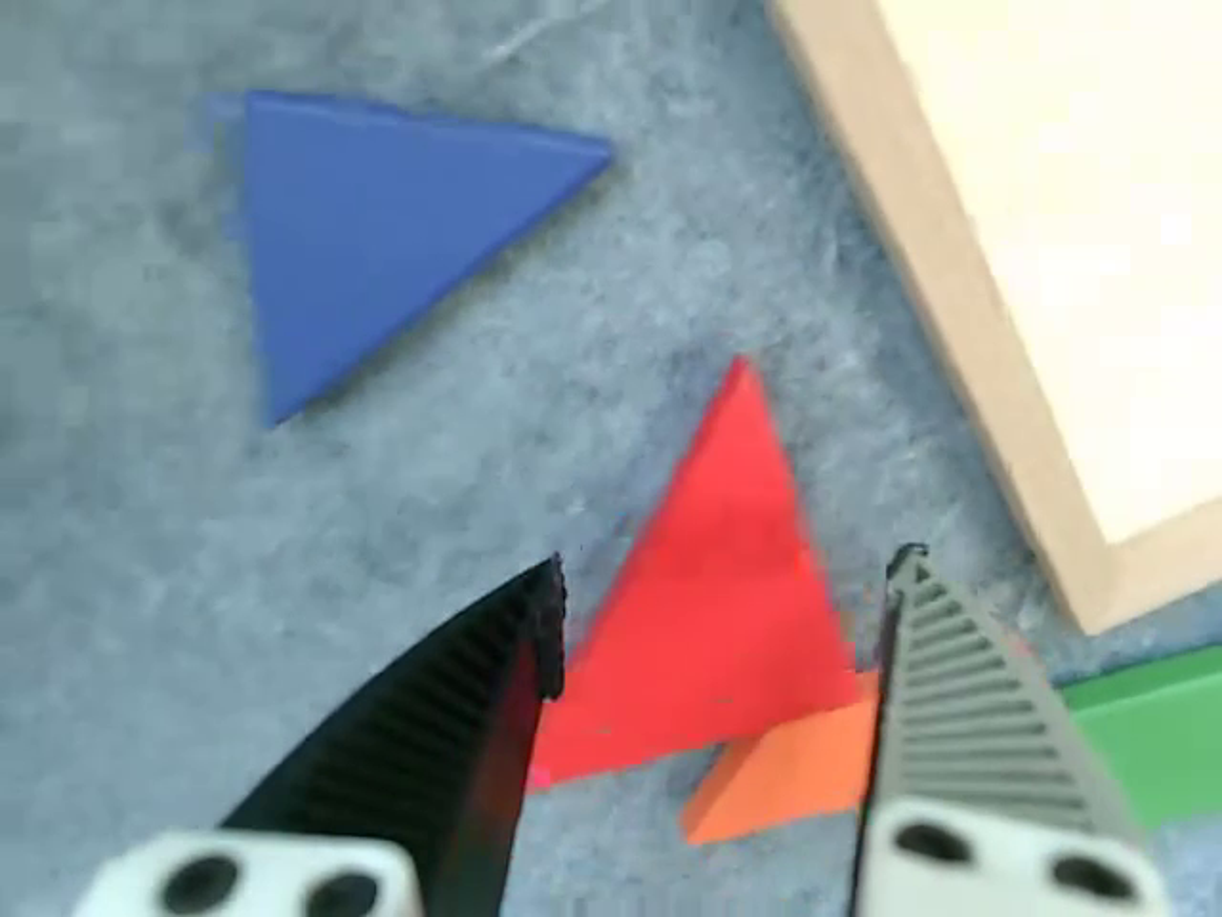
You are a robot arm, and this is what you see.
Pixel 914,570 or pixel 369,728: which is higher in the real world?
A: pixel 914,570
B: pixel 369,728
B
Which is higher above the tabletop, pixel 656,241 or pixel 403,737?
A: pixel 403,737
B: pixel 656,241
A
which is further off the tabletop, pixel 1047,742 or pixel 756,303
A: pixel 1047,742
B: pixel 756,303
A
